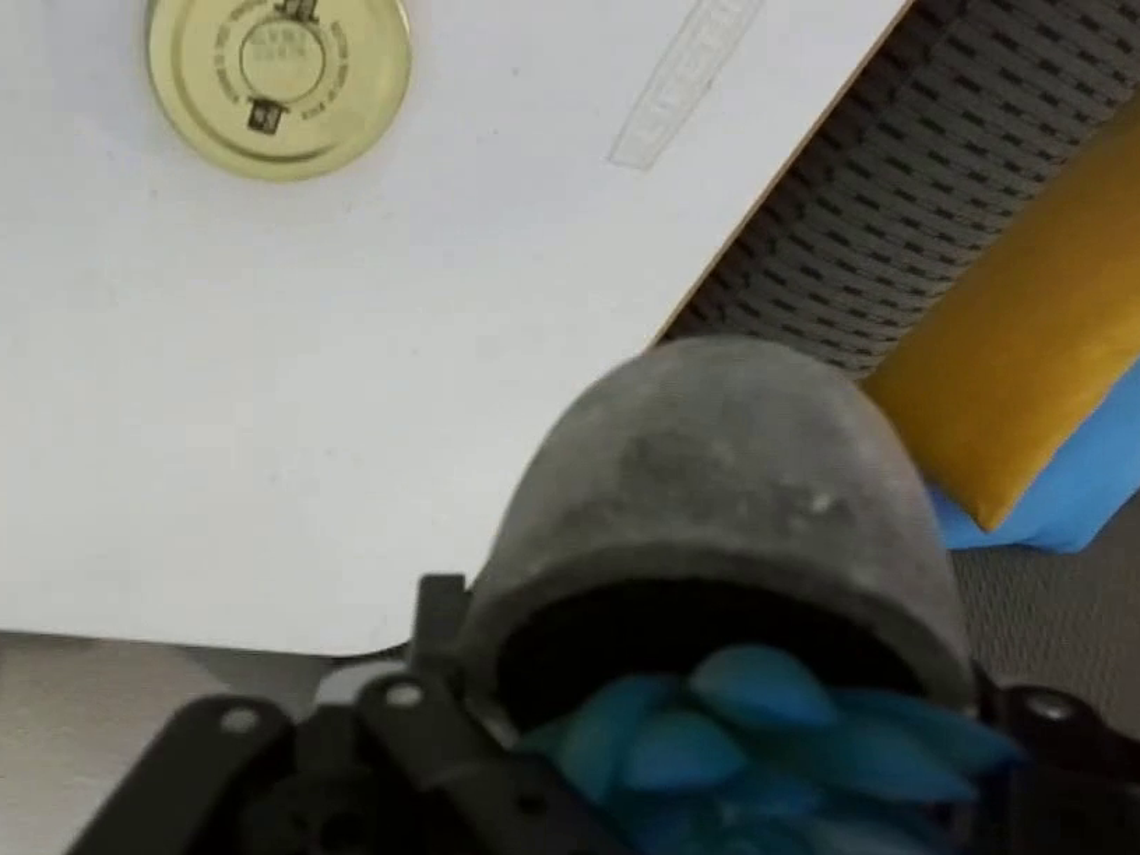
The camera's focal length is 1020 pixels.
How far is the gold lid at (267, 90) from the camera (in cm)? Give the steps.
Real size ≈ 6.3 cm
Endpoints: (155, 90), (404, 90)
Apparent size = 404 − 155 = 249 px
Distance = focal length × real size / apparent size = 1020 × 6.3 / 249 = 25.8 cm
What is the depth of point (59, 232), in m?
0.286
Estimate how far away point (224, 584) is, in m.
0.414
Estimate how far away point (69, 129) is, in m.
0.265
